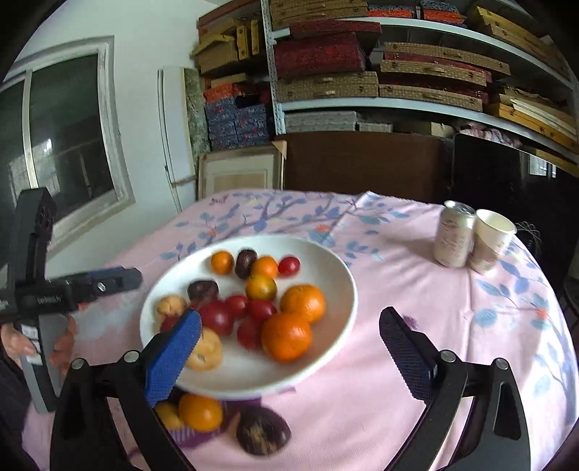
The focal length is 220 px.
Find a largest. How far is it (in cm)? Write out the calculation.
Pixel: (303, 303)
Endpoints: (284, 293), (325, 310)
Size in the image = sqrt((325 - 284)**2 + (310 - 293)**2) = 44 px
True size ~ 4.5 cm
Distance = focal length * true size / size in the image = 220 * 4.5 / 44 = 22.5 cm
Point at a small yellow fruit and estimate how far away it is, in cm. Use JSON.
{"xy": [168, 415], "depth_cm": 12.7}
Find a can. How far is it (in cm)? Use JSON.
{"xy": [455, 236], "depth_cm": 25.5}
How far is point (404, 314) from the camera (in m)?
0.23
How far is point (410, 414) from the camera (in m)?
0.13
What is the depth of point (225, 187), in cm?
132.8
